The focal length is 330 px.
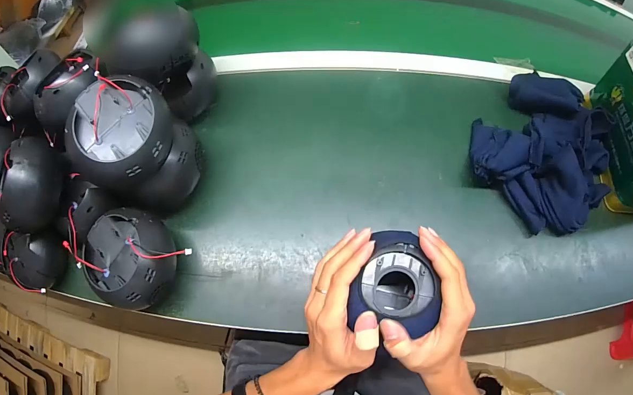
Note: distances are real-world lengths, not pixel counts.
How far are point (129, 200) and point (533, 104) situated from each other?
616 mm

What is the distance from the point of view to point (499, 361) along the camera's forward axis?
1005mm

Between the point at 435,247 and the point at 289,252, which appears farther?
the point at 289,252

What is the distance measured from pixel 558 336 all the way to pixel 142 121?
173.2cm

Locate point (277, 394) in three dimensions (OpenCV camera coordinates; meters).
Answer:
(-0.044, 0.220, 0.319)

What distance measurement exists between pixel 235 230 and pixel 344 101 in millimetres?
252

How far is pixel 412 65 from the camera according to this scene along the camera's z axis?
0.514 meters

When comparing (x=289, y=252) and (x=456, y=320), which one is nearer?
(x=456, y=320)

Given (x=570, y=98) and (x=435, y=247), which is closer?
(x=435, y=247)

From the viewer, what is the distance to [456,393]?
0.297 meters

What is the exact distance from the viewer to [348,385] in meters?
0.467

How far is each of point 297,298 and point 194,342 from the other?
0.962 m

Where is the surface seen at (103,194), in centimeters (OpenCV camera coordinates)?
(-27.7, -0.4, 36.7)

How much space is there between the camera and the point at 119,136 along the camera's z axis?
30.9cm

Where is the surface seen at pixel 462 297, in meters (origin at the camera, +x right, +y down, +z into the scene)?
(0.141, 0.097, 0.286)

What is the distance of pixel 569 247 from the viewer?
0.389 m

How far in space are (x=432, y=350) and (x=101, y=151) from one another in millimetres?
396

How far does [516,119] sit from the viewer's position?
0.460 m

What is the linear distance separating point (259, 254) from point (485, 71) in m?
0.481

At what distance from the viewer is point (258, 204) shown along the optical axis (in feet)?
1.454

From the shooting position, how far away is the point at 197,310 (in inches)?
15.84
